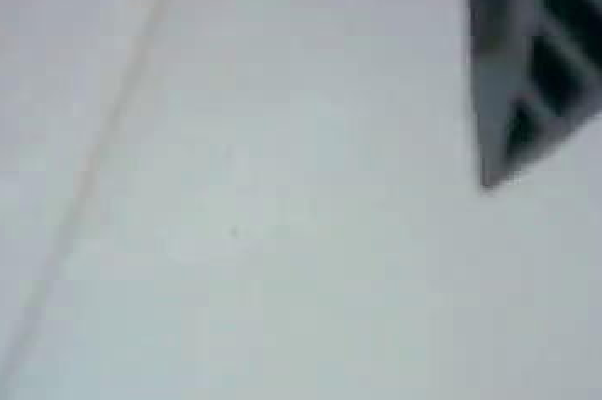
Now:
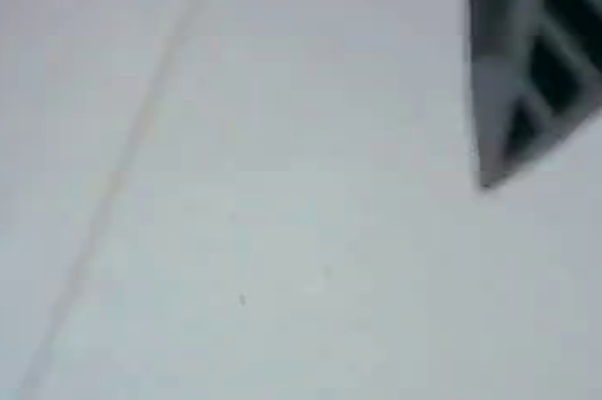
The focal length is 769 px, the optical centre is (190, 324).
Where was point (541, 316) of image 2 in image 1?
[527, 352]
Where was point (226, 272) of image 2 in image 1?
[226, 309]
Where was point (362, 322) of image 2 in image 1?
[356, 358]
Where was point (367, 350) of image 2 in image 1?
[361, 384]
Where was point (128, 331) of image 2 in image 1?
[132, 365]
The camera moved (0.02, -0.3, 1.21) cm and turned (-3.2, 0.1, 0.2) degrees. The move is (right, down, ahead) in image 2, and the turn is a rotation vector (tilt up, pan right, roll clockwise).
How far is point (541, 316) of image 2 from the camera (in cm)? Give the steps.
In image 1: (527, 352)
Lens distortion: small
With the camera's turn undone = (527, 352) rotated by (3.2, -0.1, -0.2) degrees = (525, 308)
Shift in x = 525 − 541 = -16 px
Pixels from centre = 525 − 190 = 335 px
Depth = (focal length × move right − pixels from centre × move ahead) / shift = (769 × 0.02 − 335 × 1.21) / (-16) = (15.38 − 405.35) / (-16) = -389.97 / (-16) = 24.4 cm
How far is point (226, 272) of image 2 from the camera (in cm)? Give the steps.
In image 1: (226, 309)
Lens distortion: small
With the camera's turn undone = (226, 309) rotated by (3.2, -0.1, -0.2) degrees = (225, 266)
Shift in y = 266 − 272 = -6 px, too small to triangulate
Depth ≈ 25.4 cm
